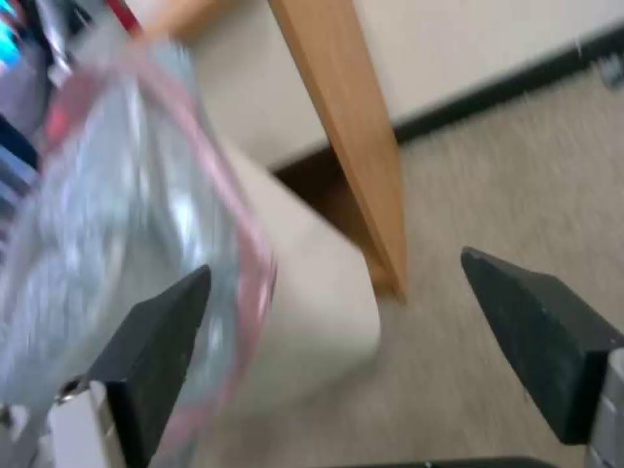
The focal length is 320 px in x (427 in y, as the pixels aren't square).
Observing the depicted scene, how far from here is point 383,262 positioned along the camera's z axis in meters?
0.495

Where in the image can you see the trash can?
[312, 305]
